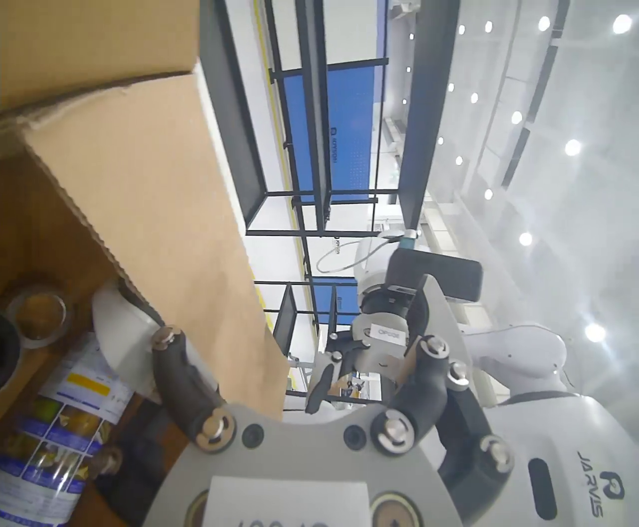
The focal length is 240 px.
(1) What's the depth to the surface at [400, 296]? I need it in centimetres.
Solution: approximately 26.6 centimetres
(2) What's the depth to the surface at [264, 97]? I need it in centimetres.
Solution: approximately 234.2 centimetres
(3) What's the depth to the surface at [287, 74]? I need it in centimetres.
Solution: approximately 229.5 centimetres
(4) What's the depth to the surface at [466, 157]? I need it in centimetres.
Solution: approximately 473.8 centimetres
